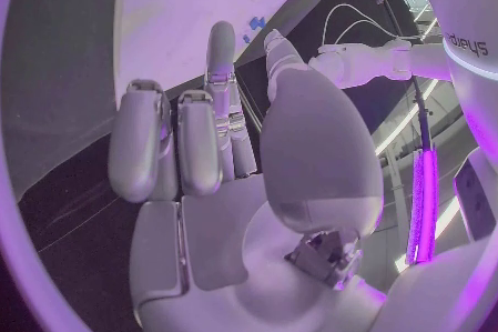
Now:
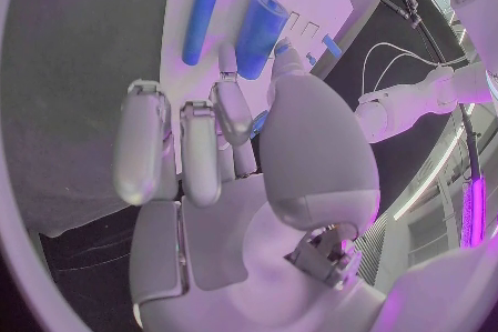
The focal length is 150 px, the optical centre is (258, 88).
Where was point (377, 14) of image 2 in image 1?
out of view
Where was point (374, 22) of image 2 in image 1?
out of view
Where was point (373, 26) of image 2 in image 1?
out of view
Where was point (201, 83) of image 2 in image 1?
out of view
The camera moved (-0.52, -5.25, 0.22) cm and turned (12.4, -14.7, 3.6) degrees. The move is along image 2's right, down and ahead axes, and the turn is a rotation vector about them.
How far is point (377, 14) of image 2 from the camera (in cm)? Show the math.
In image 1: out of view, so can't triangulate
Estimated depth ≈ 58.4 cm
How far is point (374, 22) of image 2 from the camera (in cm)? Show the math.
In image 1: out of view, so can't triangulate
Estimated depth ≈ 60.1 cm
